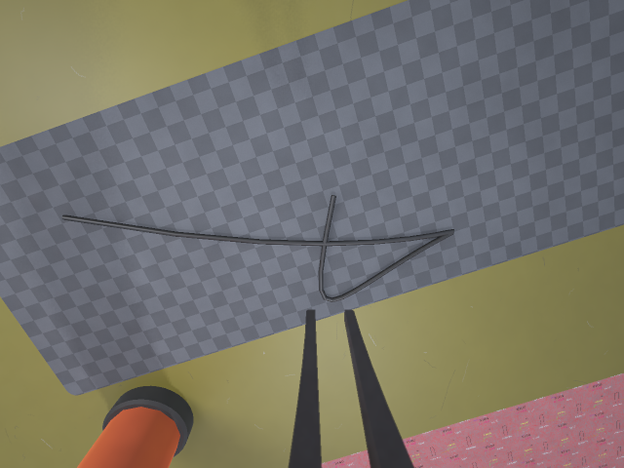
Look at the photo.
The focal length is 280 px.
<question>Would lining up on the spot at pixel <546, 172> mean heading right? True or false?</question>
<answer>True</answer>
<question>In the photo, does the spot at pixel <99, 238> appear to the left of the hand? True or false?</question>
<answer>True</answer>
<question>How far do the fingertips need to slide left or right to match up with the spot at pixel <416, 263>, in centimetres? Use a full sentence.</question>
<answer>With respect to the gripper tips, the lateral displacement of the spot at pixel <416, 263> is 10.1 cm right.</answer>
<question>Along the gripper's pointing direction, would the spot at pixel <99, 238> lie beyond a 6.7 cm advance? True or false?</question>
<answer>True</answer>
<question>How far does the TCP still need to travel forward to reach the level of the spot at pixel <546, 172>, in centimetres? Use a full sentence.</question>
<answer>The approach-axis offset between the TCP and the spot at pixel <546, 172> is 16.2 cm.</answer>
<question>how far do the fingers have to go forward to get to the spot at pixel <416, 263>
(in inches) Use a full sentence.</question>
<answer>The forward distance from the fingertips along the tool axis to the spot at pixel <416, 263> is 6.0 in.</answer>
